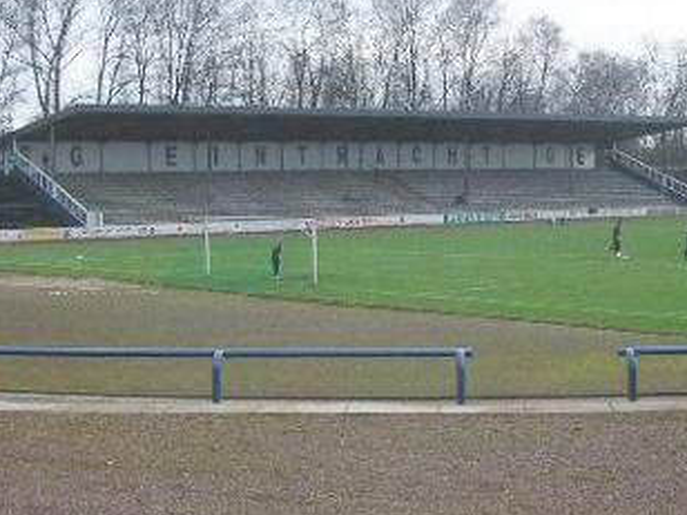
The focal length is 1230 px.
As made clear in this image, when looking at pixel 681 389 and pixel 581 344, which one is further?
pixel 581 344

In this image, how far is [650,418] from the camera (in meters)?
12.7

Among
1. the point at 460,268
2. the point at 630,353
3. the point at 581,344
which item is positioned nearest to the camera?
the point at 630,353

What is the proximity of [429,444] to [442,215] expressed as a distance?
6371 cm

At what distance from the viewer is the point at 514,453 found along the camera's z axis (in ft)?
36.1

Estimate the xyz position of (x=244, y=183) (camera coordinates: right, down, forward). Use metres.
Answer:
(-6.39, -4.73, 78.98)

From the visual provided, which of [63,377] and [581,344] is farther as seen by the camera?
[581,344]

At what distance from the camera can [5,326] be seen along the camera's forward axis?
25.4 m

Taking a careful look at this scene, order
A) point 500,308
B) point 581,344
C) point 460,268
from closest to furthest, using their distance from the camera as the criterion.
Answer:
point 581,344
point 500,308
point 460,268

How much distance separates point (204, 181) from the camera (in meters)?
78.2

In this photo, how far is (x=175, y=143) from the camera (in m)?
79.5

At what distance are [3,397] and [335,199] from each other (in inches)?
2476

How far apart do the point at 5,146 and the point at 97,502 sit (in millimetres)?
69704

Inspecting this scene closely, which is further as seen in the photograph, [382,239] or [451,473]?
[382,239]

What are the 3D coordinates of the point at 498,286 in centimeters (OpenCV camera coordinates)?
(416, 78, 3316)

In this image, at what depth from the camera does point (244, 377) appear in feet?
58.9

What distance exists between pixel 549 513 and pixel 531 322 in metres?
16.8

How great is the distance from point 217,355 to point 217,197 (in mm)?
61694

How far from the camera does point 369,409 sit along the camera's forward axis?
44.7ft

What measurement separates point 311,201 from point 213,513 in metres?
68.5

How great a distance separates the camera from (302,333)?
2372cm

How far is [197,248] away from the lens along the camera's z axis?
53503mm

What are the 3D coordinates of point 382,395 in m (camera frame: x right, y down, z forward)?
(0.50, 1.76, 15.71)
